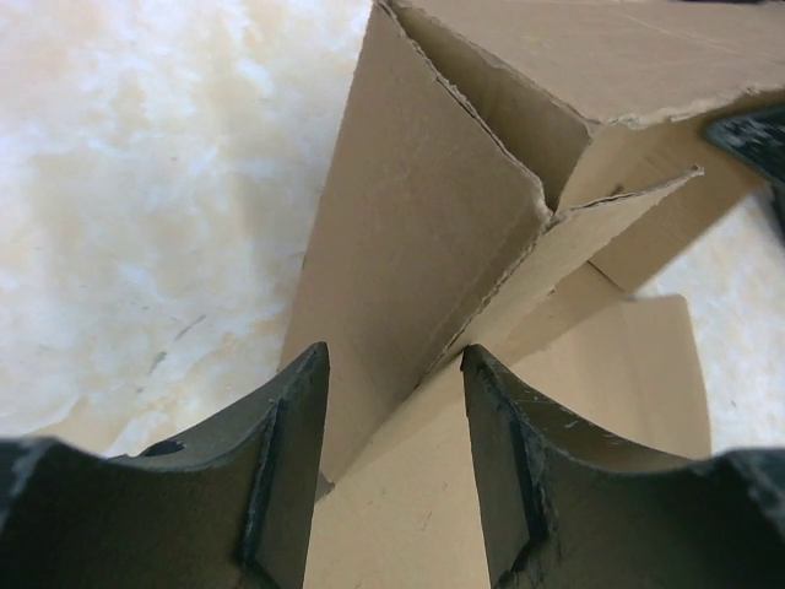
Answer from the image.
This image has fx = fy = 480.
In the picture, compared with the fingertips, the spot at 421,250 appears higher.
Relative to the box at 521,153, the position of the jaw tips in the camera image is lower.
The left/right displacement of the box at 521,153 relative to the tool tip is 2.3 cm to the right.
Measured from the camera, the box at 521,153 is 9.2 cm away.
